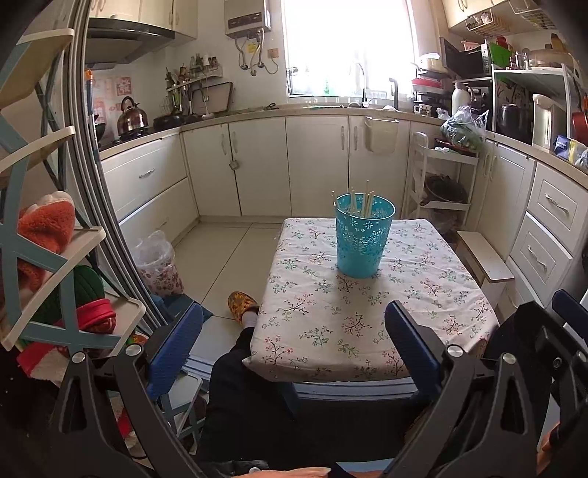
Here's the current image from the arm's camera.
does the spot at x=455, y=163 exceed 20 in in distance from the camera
Yes.

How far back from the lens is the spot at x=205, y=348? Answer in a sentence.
In camera coordinates, the spot at x=205, y=348 has a depth of 79.1 cm.

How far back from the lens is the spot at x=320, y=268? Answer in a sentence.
The depth of the spot at x=320, y=268 is 53.0 cm.

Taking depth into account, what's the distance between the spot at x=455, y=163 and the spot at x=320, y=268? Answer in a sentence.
The 3D distance between the spot at x=455, y=163 and the spot at x=320, y=268 comes to 120.0 cm.

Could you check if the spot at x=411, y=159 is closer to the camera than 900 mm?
No.

